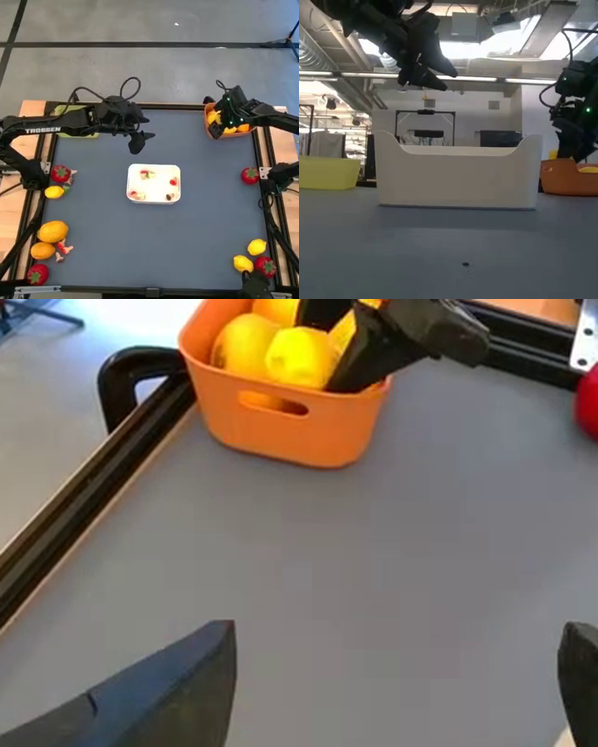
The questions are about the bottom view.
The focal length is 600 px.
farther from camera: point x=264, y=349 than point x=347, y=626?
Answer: yes
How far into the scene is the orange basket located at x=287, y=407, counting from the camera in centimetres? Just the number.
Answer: 40.0
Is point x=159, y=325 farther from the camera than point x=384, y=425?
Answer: yes
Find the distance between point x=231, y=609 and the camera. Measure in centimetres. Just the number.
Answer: 36.2
